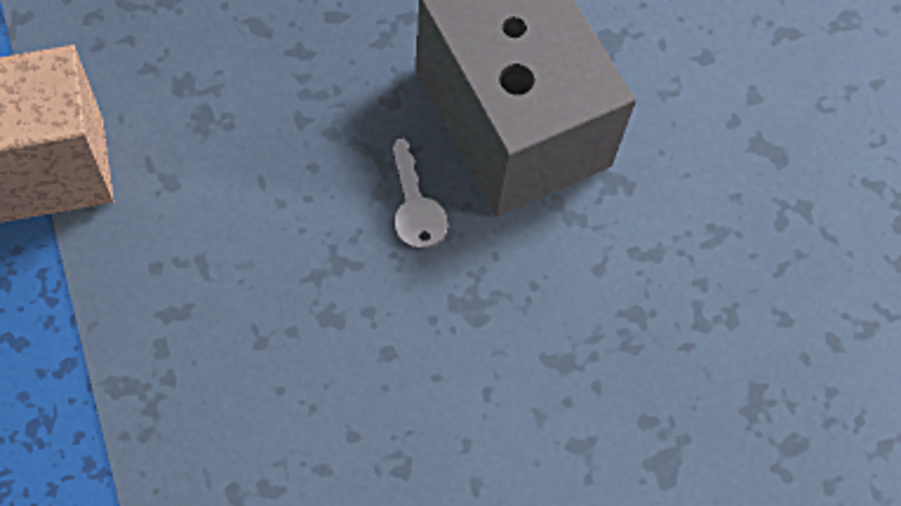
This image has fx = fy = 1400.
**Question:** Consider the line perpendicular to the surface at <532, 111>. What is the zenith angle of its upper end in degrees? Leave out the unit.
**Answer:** 0

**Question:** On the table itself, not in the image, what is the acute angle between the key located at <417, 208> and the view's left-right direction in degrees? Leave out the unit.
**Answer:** 67

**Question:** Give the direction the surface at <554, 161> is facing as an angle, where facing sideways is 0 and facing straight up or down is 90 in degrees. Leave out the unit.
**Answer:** 0

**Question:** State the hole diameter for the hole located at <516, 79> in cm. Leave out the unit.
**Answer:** 1

